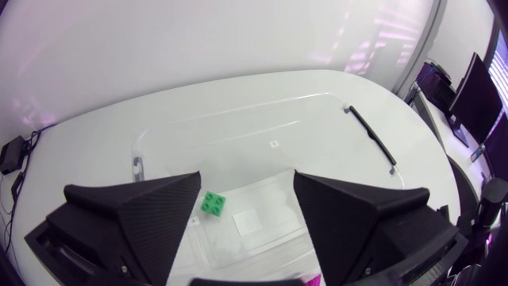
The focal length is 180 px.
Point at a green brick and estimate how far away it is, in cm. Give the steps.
Position in the image: (212, 203)
Edge pixels: (202, 200), (222, 207)
Apparent span = √((222 − 202)² + (207 − 200)²) = 21 px
True span ≈ 3.4 cm
Depth = focal length × true span ÷ apparent span = 180 × 3.4 ÷ 21 = 29.1 cm
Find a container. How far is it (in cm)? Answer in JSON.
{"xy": [237, 119], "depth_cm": 21.0}
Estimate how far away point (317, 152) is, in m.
0.393
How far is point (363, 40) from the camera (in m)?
0.631
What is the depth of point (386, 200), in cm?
4.6
